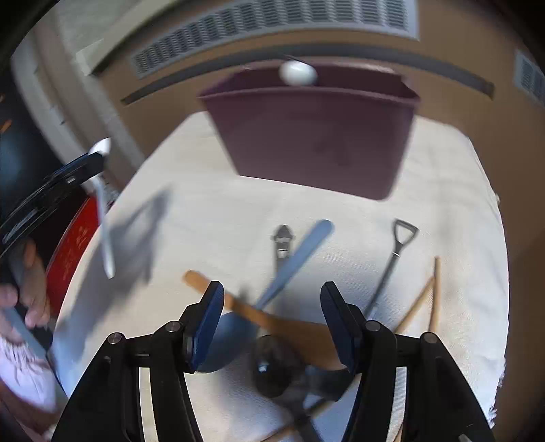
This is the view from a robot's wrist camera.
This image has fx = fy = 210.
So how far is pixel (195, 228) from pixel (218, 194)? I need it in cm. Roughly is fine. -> 5 cm
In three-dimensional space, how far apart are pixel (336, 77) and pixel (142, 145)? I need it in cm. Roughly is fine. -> 68 cm
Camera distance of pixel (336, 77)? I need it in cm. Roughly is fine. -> 16 cm
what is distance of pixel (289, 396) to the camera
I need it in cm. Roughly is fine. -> 11 cm
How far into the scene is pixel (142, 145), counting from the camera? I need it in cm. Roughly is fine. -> 59 cm
